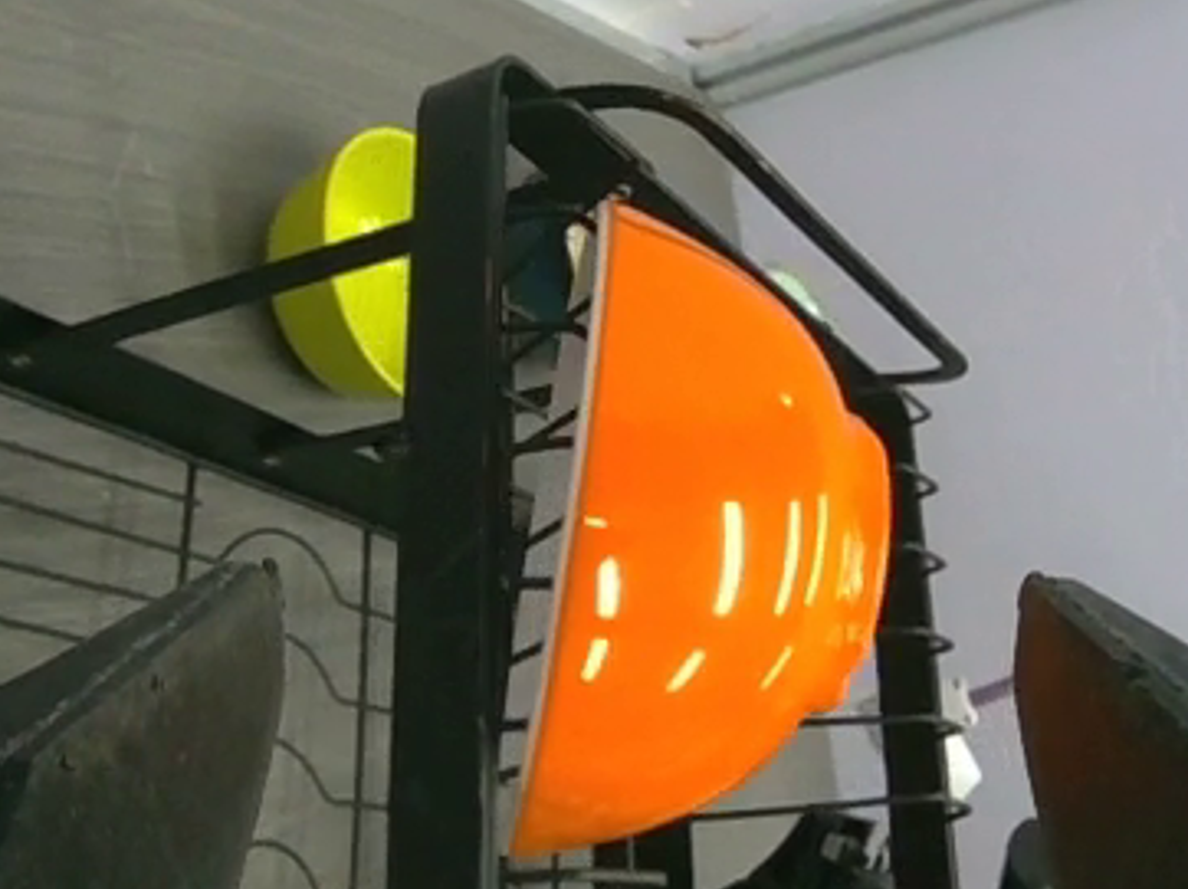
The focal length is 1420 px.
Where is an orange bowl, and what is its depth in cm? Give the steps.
Position in the image: (720, 552)
Endpoints: (688, 811), (741, 269)
Size in pixels = √((741 - 688)² + (811 - 269)²) = 545 px
Actual size ≈ 9.1 cm
Distance from the camera = focal length · actual size / size in pixels = 1420 · 9.1 / 545 = 23.7 cm
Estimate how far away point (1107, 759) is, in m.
0.113
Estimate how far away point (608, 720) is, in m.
0.212
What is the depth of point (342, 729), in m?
0.528
